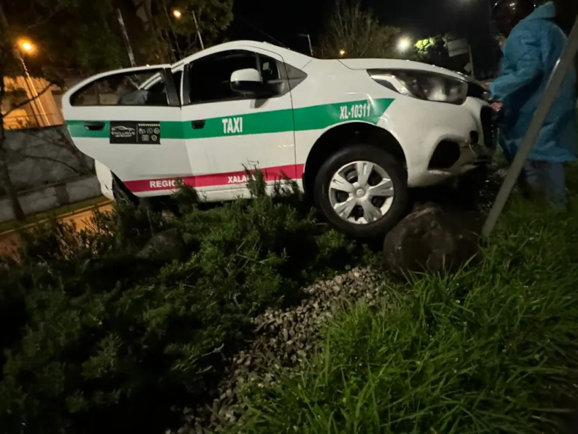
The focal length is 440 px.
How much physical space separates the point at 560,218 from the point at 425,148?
1.13 meters

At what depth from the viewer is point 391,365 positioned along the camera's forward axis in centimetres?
207

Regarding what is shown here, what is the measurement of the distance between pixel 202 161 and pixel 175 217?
60 centimetres

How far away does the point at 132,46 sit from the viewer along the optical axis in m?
15.2

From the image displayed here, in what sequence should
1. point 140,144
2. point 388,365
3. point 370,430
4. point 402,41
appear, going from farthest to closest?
1. point 402,41
2. point 140,144
3. point 388,365
4. point 370,430

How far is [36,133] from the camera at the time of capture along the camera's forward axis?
38.1ft

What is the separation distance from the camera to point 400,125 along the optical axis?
3120mm

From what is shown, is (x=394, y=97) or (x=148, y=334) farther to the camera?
(x=394, y=97)

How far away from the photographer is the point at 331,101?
331 cm

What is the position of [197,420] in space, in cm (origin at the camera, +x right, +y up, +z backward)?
(-44, -97, -208)

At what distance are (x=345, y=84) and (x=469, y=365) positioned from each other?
2.14 metres

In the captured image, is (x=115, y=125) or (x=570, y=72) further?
(x=115, y=125)

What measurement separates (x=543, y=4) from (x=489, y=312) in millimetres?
2391

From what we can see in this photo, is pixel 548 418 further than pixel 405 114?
No

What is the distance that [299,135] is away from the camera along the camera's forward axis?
11.3 feet

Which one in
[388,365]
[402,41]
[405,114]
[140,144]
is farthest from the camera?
[402,41]

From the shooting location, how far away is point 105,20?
1331 cm

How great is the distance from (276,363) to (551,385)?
131cm

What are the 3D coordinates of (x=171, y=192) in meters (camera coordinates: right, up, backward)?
(-1.11, 0.23, -4.11)

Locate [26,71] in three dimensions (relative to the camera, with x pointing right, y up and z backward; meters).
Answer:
(-6.58, 3.64, -10.88)

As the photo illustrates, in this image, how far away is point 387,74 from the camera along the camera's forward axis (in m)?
3.24

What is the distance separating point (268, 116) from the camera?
3.52 meters

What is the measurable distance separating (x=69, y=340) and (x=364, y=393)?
1.37 m
